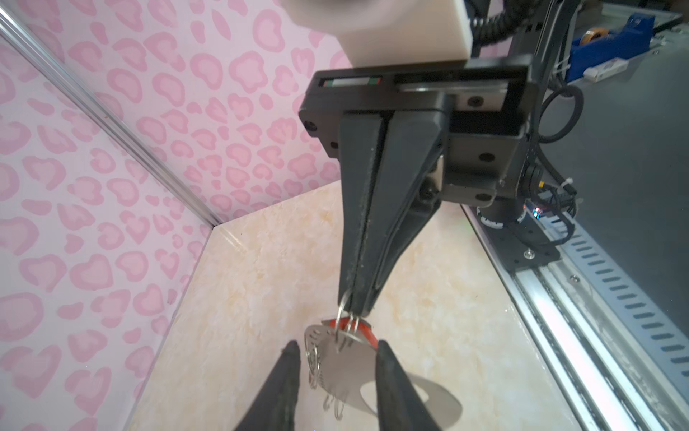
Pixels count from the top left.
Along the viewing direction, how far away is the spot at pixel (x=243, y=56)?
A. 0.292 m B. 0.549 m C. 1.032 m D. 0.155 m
B.
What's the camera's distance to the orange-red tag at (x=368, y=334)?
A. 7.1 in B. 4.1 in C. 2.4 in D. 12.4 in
B.
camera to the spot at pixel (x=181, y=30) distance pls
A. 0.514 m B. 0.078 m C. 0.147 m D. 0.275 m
A.
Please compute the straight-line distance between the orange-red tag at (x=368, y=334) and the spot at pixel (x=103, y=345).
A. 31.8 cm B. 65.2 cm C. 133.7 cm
B.
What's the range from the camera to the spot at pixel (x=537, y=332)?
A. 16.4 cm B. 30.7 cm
B.
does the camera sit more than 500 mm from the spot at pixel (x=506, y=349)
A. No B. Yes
A.
